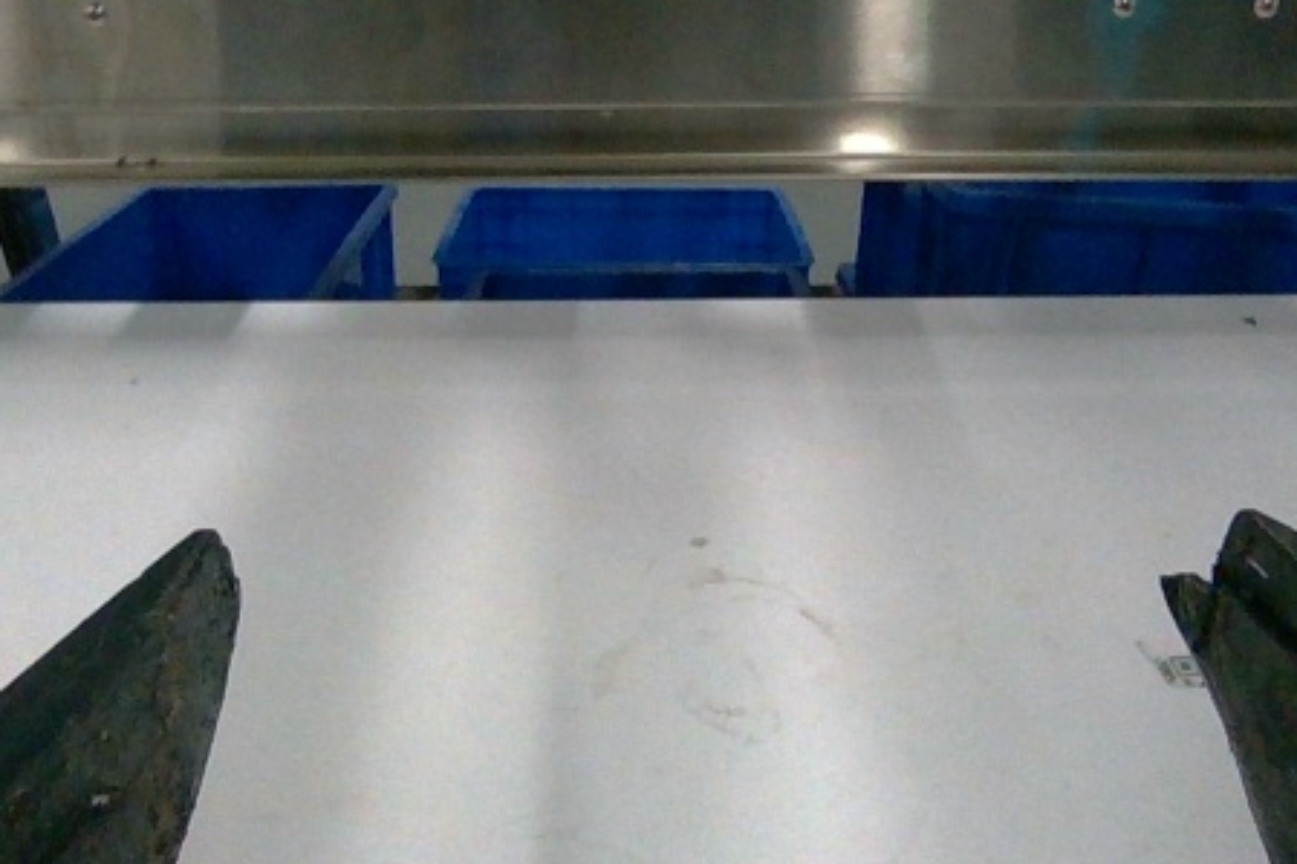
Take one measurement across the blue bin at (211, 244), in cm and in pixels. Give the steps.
True size ≈ 37.2 cm
Opposite edges: (61, 247), (390, 242)
Size in pixels = √((390 - 61)² + (247 - 242)²) = 329 px
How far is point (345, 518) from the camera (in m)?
0.435
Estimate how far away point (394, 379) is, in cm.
51.4
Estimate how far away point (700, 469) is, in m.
0.459
